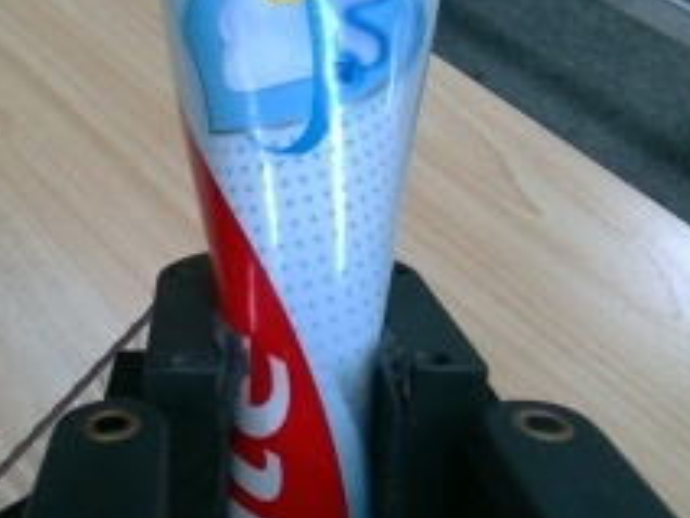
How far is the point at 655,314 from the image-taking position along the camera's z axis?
323 millimetres

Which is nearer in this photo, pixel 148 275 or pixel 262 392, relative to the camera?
pixel 262 392

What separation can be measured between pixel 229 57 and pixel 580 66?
133.9 centimetres

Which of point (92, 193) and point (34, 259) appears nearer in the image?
point (34, 259)

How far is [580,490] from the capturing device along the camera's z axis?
0.063m

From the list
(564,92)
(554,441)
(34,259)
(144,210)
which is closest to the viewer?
(554,441)

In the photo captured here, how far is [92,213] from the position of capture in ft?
0.984

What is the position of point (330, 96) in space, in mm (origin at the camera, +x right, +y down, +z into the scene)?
(-2, -17, 75)

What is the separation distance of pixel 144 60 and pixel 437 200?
6.40 inches

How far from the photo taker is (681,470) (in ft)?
0.946

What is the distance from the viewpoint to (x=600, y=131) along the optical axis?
4.056 feet

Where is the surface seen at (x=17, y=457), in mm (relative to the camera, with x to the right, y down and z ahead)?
(-119, 73, 241)

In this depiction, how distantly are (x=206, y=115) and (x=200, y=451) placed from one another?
0.116 ft

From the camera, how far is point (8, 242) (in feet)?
0.935

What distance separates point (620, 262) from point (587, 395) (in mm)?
68

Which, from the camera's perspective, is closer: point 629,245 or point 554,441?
point 554,441

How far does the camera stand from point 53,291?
10.93 inches

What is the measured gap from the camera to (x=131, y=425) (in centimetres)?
6.5

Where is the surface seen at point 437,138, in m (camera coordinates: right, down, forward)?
(0.043, -0.058, 0.355)

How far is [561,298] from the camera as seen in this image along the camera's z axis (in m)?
0.319

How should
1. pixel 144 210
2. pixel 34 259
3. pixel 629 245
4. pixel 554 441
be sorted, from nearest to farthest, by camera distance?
pixel 554 441
pixel 34 259
pixel 144 210
pixel 629 245

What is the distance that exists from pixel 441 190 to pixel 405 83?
26.3 cm
